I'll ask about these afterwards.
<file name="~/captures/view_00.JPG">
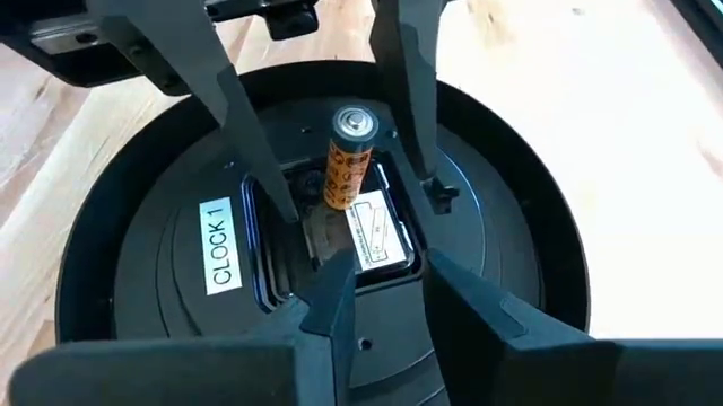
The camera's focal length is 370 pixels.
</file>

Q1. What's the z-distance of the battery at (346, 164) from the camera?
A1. 123 mm

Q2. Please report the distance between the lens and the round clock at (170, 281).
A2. 139 mm

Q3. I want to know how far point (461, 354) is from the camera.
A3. 75 mm

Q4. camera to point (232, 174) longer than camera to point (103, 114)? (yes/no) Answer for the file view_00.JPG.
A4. no

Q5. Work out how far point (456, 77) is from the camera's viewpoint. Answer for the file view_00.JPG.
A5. 258 mm

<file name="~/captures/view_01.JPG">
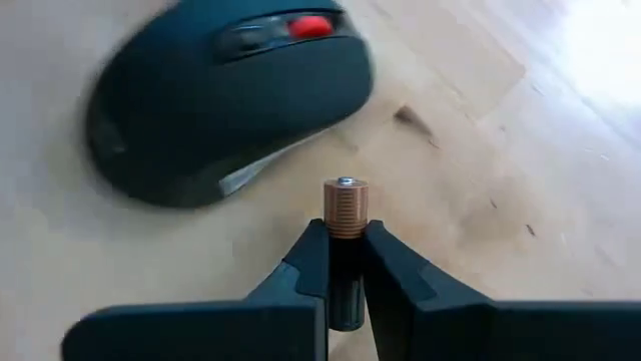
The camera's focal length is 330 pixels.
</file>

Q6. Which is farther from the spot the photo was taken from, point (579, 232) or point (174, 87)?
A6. point (579, 232)

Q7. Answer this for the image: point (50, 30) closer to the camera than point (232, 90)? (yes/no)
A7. no

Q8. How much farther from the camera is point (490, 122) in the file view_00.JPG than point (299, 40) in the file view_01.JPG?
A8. 81 mm

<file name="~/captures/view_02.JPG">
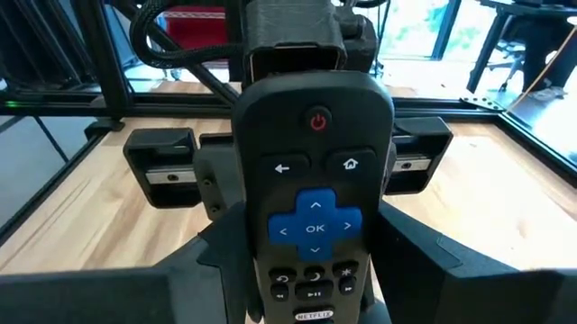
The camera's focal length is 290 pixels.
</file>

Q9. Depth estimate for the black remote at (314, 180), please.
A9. 80 mm

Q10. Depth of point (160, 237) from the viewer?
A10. 323 mm

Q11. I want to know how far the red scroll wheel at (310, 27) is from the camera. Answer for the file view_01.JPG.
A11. 102 mm

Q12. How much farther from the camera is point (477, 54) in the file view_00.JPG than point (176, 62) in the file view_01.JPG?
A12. 179 mm

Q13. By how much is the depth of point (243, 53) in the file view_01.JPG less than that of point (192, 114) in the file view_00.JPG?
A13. 81 mm

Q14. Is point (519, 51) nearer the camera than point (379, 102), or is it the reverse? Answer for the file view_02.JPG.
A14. point (379, 102)

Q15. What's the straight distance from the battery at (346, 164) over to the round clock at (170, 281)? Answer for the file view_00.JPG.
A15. 82 mm

